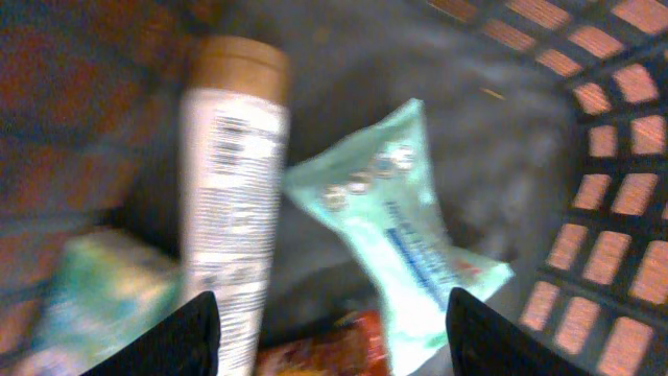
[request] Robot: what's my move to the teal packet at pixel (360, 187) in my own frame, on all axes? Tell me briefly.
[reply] 1.3 centimetres to the right, 0.0 centimetres up and 7.8 centimetres forward, relative to the hand.
